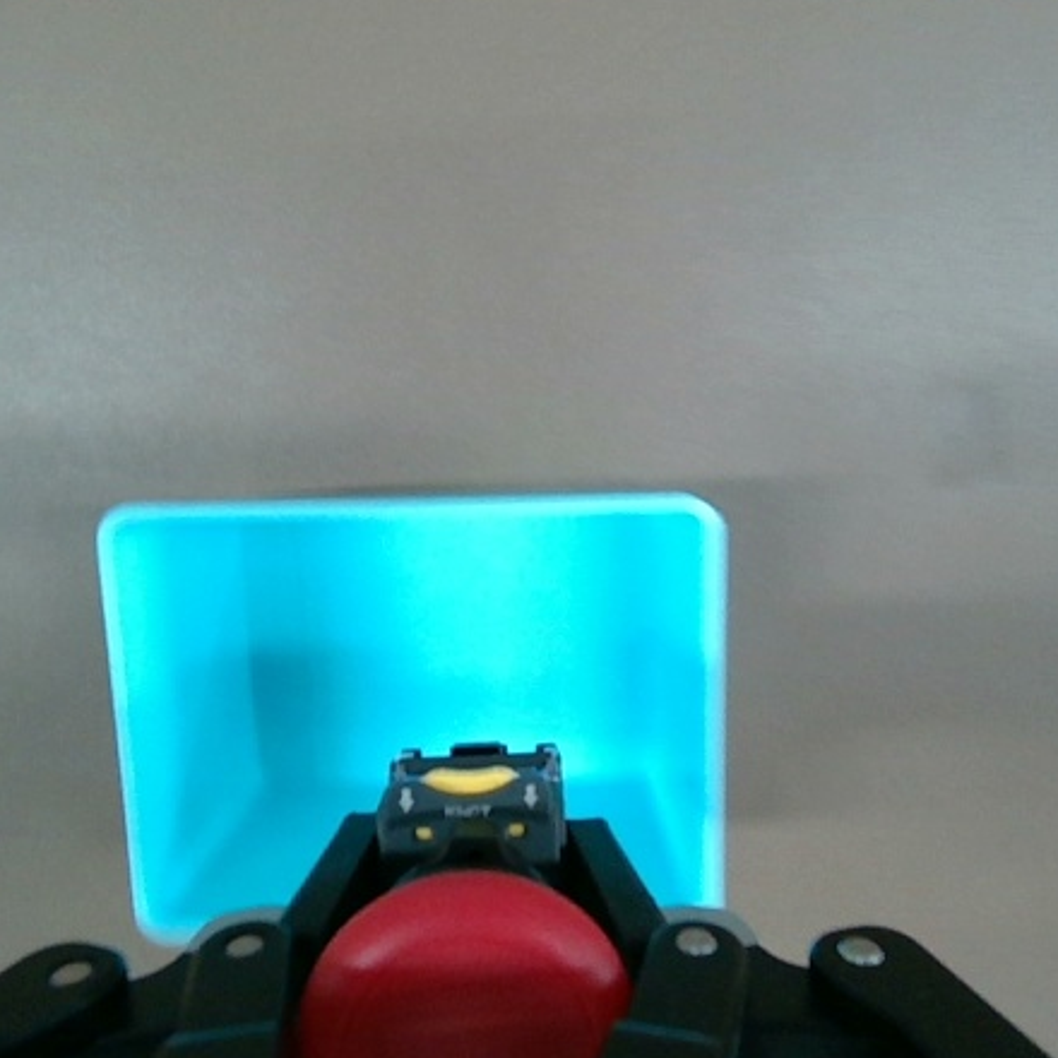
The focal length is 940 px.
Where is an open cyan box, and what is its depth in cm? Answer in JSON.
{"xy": [414, 648], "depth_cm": 28.5}
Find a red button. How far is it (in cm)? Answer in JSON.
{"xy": [458, 979], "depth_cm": 10.4}
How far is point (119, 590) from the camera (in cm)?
21.0
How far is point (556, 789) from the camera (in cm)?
14.9
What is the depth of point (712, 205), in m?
0.27
